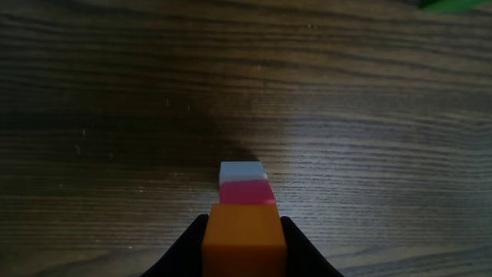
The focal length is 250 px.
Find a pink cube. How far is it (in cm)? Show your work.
Pixel: (243, 192)
Edge pixels: (220, 192), (272, 192)
Span in pixels = 272 − 220 = 52 px
True span ≈ 2.5 cm
Distance from the camera = focal length × true span / span in pixels = 250 × 2.5 / 52 = 12.0 cm
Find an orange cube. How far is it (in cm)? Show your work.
Pixel: (243, 245)
Edge pixels: (203, 240), (284, 240)
Span in pixels = 284 − 203 = 81 px
True span ≈ 2.5 cm
Distance from the camera = focal length × true span / span in pixels = 250 × 2.5 / 81 = 7.7 cm
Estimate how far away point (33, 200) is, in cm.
15.8
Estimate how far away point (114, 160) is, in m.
0.156
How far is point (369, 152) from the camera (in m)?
0.164
